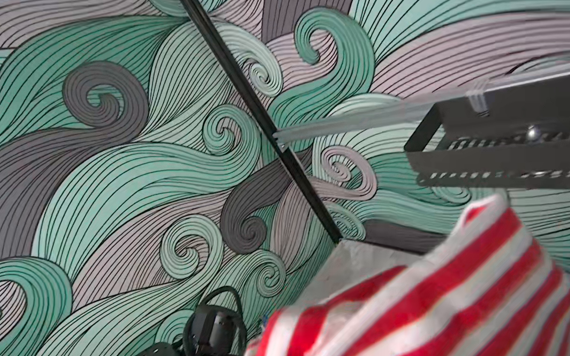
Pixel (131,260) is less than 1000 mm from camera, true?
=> Yep
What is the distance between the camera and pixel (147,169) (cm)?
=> Roughly 73.6 cm
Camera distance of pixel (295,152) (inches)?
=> Roughly 37.4 in
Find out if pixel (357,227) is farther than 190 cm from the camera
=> Nope
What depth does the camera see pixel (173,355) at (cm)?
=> Roughly 45.2 cm
